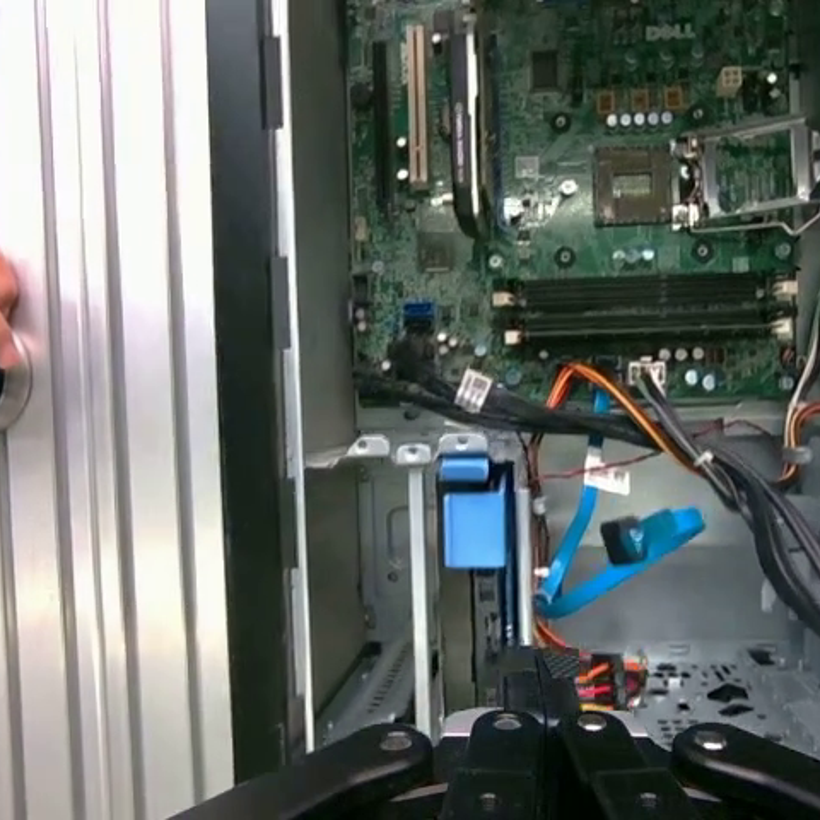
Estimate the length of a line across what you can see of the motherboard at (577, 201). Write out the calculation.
Real size ≈ 24.2 cm
Opposite edges: (352, 201), (805, 201)
Size in pixels = 805 − 352 = 453 px
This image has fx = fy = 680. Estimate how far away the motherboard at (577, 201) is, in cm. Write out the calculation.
Depth = focal length × real size ÷ size in pixels = 680 × 24.2 ÷ 453 = 36.3 cm
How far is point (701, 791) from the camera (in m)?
0.11
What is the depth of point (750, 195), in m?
0.37
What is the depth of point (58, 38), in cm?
41.6
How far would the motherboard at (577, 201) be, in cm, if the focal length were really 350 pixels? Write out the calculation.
Depth = focal length × real size ÷ size in pixels = 350 × 24.2 ÷ 453 = 18.7 cm
